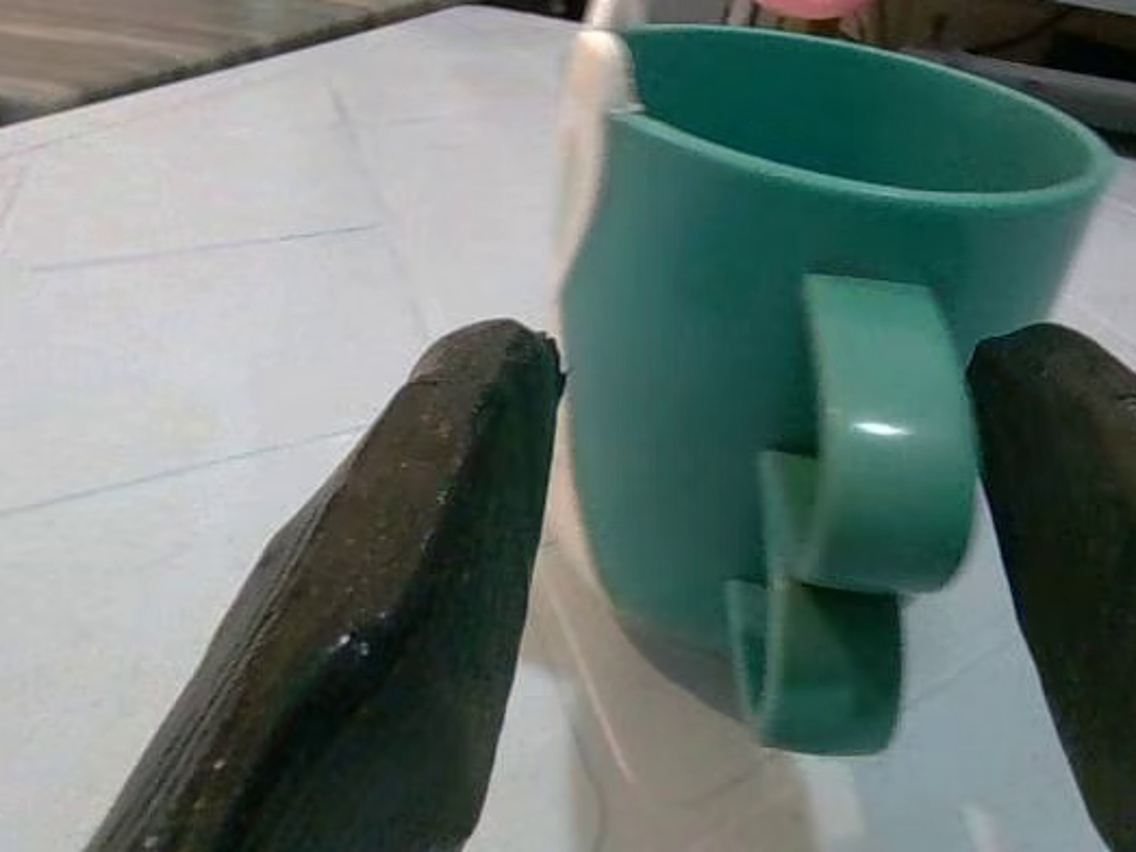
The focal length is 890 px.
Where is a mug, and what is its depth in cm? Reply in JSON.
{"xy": [806, 220], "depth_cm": 10.0}
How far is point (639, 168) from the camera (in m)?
0.109
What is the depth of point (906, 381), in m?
0.088
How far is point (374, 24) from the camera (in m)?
0.567
